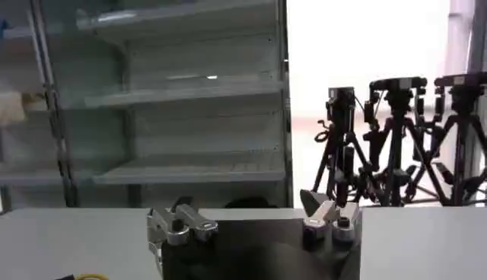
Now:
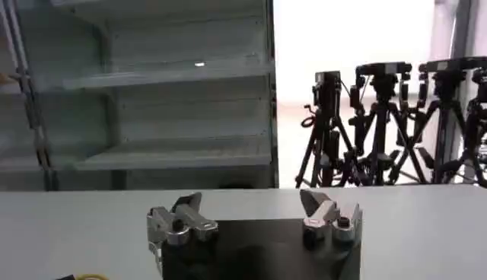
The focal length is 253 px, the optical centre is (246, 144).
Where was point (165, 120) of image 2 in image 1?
[180, 135]
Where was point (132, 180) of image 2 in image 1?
[147, 195]
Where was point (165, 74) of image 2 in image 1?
[181, 91]
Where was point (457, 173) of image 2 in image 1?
[479, 190]
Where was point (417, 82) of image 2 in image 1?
[433, 96]
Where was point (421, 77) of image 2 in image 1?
[437, 92]
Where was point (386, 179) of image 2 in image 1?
[403, 195]
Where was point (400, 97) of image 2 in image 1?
[416, 112]
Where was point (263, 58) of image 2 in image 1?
[276, 76]
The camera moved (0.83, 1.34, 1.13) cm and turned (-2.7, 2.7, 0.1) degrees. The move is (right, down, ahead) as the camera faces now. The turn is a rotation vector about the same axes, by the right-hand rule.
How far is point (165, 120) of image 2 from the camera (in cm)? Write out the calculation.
Match in image 1: (180, 135)
Lens distortion: small
Without the rotation = (180, 135) rotated by (2.7, -2.7, -0.1) degrees = (167, 123)
Disparity in y = 123 - 120 = 3 px, too small to triangulate
Estimated depth: about 143.0 cm
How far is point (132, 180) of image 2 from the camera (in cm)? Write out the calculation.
Match in image 1: (147, 195)
Lens distortion: small
Without the rotation = (147, 195) rotated by (2.7, -2.7, -0.1) degrees = (134, 184)
Disparity in y = 184 - 180 = 4 px, too small to triangulate
Estimated depth: about 149.3 cm
